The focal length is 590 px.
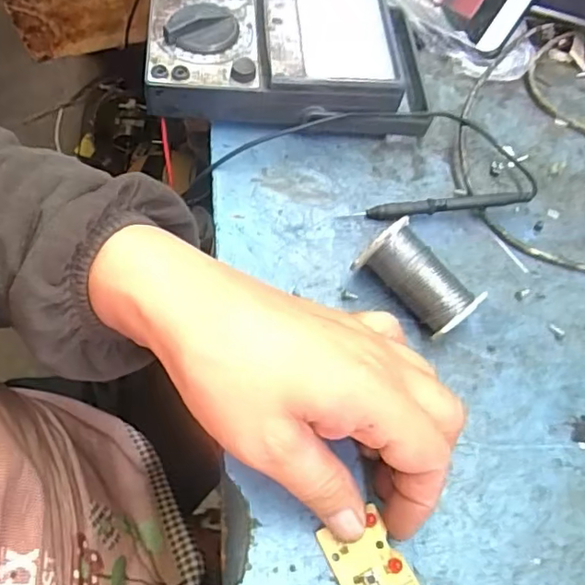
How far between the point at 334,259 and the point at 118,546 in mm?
208

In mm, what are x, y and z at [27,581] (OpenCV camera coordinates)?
(-117, 127, 251)

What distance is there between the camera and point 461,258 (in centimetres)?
37.1

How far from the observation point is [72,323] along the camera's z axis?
26.8cm

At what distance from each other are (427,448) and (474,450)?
0.076m

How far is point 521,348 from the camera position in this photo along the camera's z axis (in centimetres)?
34.4

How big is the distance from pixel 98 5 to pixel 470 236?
0.561 metres

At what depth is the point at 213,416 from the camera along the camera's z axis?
23.8 centimetres

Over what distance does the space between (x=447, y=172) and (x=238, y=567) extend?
11.02 inches

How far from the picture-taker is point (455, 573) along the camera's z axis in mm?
278

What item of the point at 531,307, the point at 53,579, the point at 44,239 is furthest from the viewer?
the point at 531,307

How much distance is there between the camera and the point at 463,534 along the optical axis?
0.942ft

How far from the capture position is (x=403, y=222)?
1.084ft

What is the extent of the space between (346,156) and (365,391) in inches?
8.49

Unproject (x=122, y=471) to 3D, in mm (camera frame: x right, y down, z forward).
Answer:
(-119, 123, 399)

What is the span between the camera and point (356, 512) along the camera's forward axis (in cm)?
26.0

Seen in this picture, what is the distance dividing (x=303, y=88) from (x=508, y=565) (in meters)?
0.284

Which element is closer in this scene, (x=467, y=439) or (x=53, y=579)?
(x=53, y=579)

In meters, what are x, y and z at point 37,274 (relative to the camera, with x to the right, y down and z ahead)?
(-0.108, -0.008, 0.240)

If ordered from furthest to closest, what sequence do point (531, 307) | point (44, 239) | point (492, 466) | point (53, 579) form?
point (531, 307)
point (492, 466)
point (53, 579)
point (44, 239)

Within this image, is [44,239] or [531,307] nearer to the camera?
[44,239]

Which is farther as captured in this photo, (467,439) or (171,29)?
(171,29)

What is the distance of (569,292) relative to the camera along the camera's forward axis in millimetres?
369
